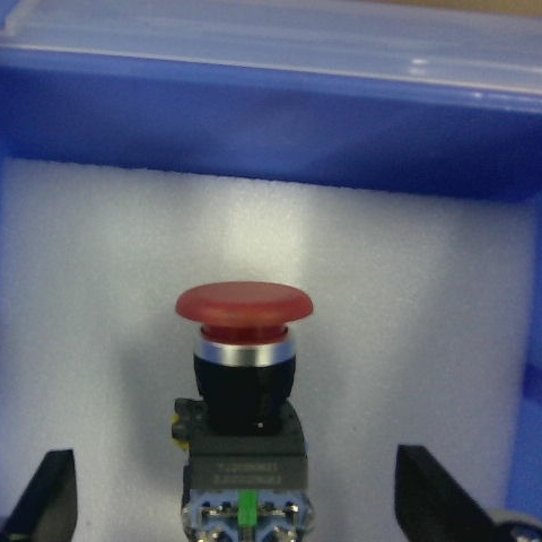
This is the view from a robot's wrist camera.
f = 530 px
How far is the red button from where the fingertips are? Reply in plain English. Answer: Straight-line range from the fingertips to the red button: 2.0 inches.
